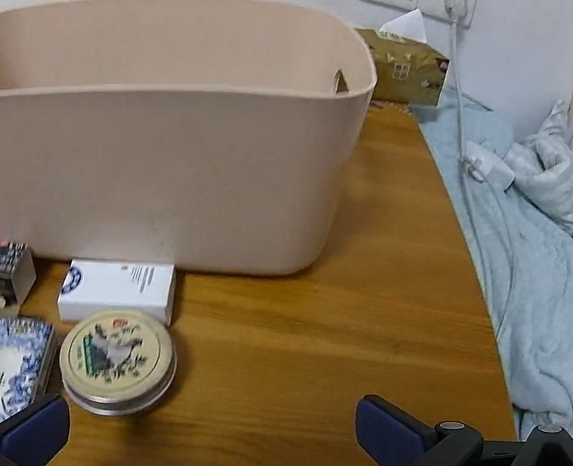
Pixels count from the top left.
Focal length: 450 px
Operator: The light blue cloth located at column 542, row 245 — depth? Round it. Answer in a sentence.
Robot: It's roughly 46cm from the lens.
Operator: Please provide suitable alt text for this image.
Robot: A beige bin, a round tin and small boxes rest on a wooden surface, viewed from a robotic gripper's camera.
Operator: depth from camera for pixel column 81, row 409
Round it. Answer in a sentence.
Robot: It's about 18cm away.
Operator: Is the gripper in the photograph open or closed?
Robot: The gripper appears to be open, with its dark fingers spread apart.
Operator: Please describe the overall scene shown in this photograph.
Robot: A large beige bin stands on a brown wooden surface, with a round decorated tin and several small boxes in front of it. A tissue box sits behind the bin, and light blue fabric with a white cable lies to the right. Dark gripper parts are visible along the bottom edge.
